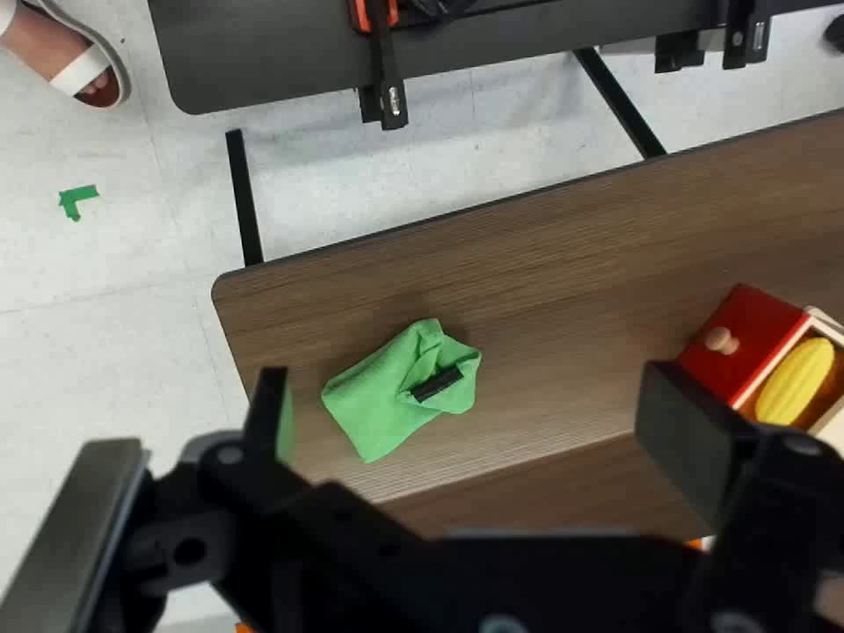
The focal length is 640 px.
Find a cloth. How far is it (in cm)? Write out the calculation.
Location: (383, 398)
Edges: (344, 431), (470, 347)
Size in the image = sqrt((470 - 344)^2 + (431 - 347)^2) = 151 px
Actual size: about 15.3 cm
Depth = focal length * actual size / size in the image = 640 * 15.3 / 151 = 64.8 cm
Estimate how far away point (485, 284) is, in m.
0.618
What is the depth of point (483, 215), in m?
0.594
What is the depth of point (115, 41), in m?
1.160
